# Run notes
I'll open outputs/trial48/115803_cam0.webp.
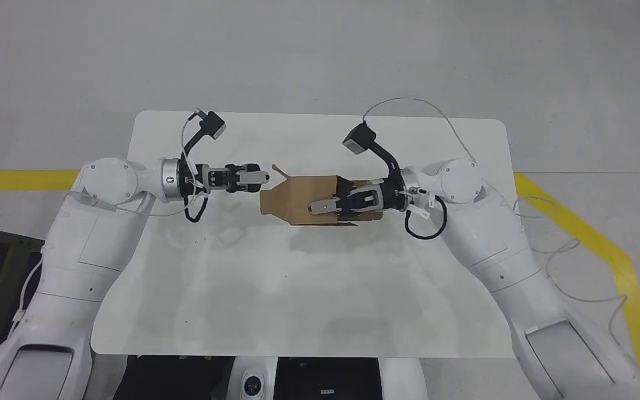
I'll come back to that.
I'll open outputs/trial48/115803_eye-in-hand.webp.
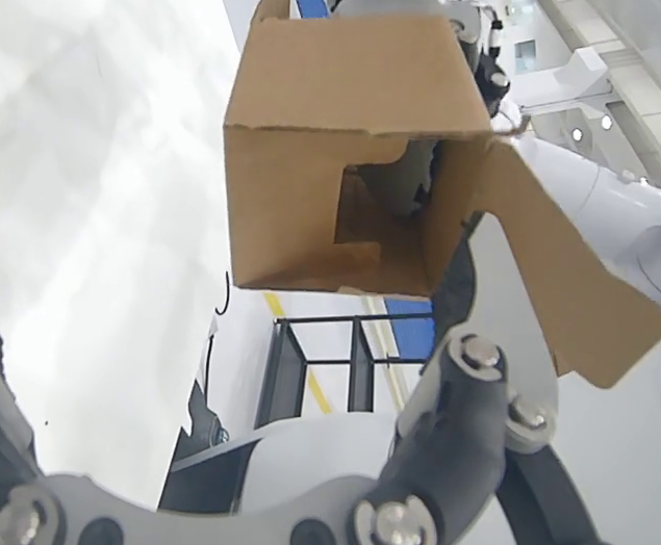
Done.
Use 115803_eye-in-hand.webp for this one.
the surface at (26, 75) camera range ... 27.5 cm
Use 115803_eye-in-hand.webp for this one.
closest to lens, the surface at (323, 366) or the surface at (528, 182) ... the surface at (528, 182)
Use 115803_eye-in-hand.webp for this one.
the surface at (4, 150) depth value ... 26.0 cm
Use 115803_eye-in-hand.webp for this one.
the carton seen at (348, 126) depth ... 14.5 cm
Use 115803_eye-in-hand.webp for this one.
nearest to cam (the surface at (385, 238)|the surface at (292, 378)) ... the surface at (385, 238)
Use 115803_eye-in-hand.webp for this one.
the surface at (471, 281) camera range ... 11.5 cm
